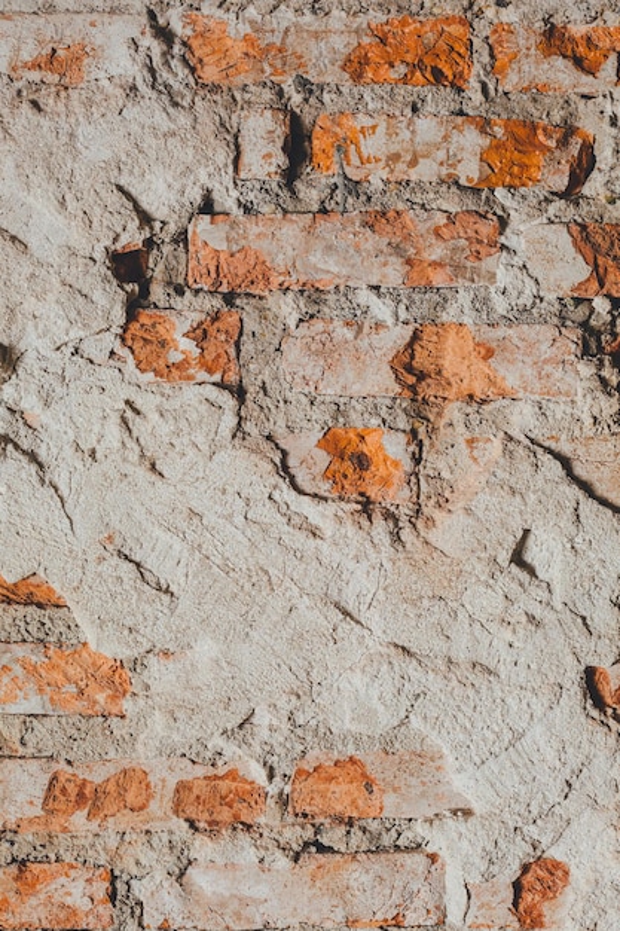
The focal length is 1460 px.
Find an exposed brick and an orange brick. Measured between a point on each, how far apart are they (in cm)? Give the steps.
Exposed brick: pixel (302, 893), depth ≈ 118.9 cm
Orange brick: pixel (342, 252), depth ≈ 119.3 cm
Difference in the image plane ≈ 52.3 cm
Depth difference = 119.3 - 118.9 = 0.4 cm
Distance = √(difference in the image plane² + depth difference²) = √(52.3² + 0.4²) = 52.3 cm
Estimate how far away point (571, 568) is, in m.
1.183
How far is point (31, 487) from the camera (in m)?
1.184
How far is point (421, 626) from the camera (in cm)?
118.2
